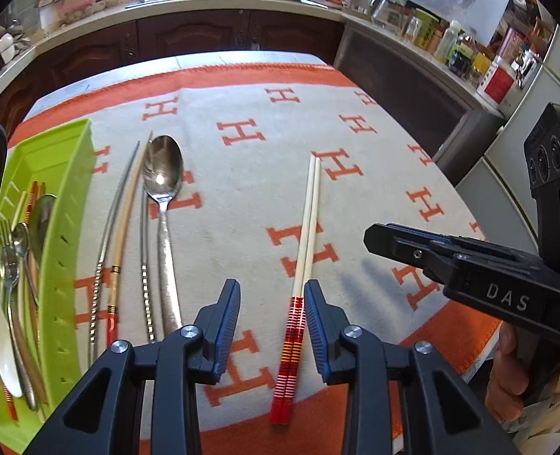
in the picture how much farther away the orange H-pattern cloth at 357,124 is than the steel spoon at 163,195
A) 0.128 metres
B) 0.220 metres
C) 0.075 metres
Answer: A)
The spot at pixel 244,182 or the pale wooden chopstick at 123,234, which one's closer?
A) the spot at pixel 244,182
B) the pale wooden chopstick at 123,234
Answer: B)
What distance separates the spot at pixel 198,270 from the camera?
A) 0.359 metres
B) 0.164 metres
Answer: B)
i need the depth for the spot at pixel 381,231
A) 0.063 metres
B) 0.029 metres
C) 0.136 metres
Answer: C)
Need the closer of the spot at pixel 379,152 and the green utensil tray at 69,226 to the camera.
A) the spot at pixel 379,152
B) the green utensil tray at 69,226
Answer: B)
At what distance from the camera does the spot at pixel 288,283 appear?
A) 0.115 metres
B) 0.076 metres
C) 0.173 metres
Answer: C)
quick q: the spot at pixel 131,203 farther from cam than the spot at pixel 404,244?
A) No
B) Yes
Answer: B)
